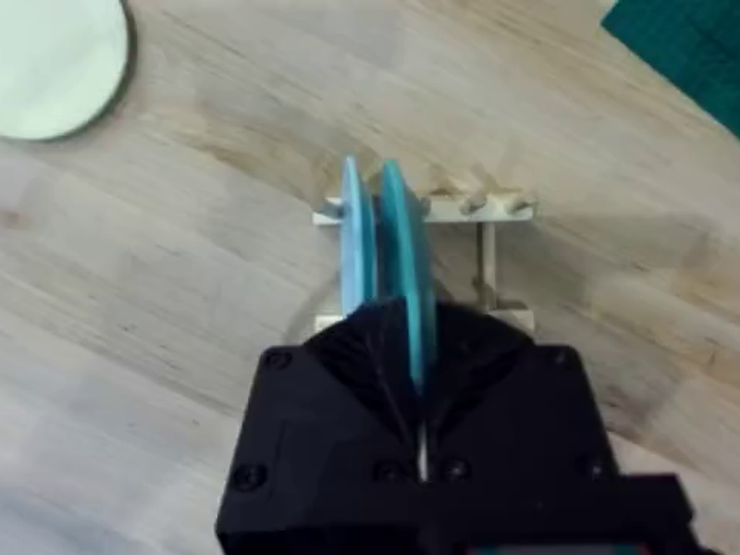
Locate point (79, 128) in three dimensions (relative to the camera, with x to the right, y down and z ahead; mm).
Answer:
(-171, -88, 347)

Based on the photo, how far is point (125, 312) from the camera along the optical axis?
0.351 meters

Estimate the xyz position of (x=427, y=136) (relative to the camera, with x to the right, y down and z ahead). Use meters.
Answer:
(0.035, -0.084, 0.332)

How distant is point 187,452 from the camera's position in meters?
0.352

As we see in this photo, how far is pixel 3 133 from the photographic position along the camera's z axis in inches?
13.55

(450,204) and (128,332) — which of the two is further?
(128,332)

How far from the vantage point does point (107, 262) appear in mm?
351

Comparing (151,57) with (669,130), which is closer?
(669,130)

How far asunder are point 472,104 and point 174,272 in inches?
8.02

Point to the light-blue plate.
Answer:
(350, 232)

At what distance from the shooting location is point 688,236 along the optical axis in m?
0.323

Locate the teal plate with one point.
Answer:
[396,255]

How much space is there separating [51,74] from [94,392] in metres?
0.189

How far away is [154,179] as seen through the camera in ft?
1.135

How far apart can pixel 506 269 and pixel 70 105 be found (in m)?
0.273

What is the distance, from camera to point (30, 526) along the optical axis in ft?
1.187

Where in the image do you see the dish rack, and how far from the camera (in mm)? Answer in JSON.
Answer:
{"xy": [486, 208], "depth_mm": 317}

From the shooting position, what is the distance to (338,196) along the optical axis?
1.109 feet

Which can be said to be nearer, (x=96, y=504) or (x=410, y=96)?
(x=410, y=96)

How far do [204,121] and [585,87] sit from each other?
226 millimetres
